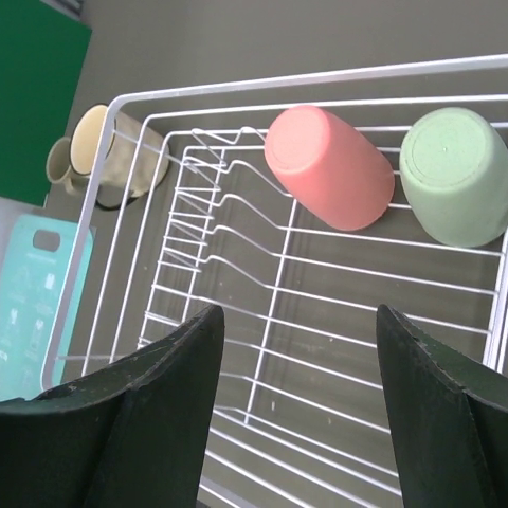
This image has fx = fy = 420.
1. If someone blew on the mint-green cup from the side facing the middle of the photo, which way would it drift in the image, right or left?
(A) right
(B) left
A
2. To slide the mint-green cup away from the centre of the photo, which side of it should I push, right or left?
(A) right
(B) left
B
